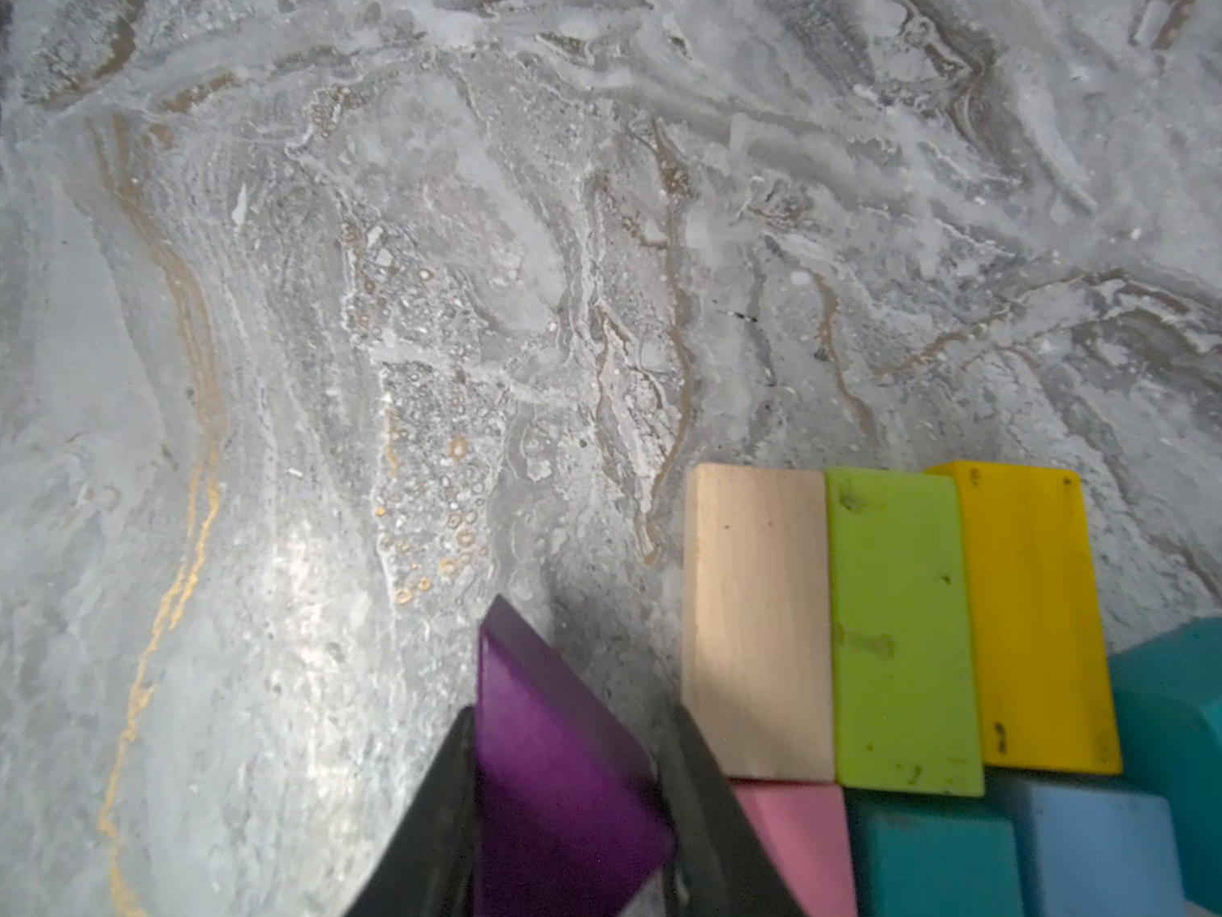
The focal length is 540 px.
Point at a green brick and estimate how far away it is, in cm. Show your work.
Location: (907, 732)
Edge pixels: (832, 634), (970, 629)
Span in the image = sqrt((970 - 832)^2 + (634 - 629)^2) = 138 px
Real span: about 3.0 cm
Depth = focal length * real span / span in the image = 540 * 3.0 / 138 = 11.7 cm
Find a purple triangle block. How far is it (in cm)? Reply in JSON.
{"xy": [578, 833], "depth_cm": 8.1}
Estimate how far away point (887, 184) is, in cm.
15.6
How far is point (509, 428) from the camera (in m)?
0.136
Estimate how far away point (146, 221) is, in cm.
14.5
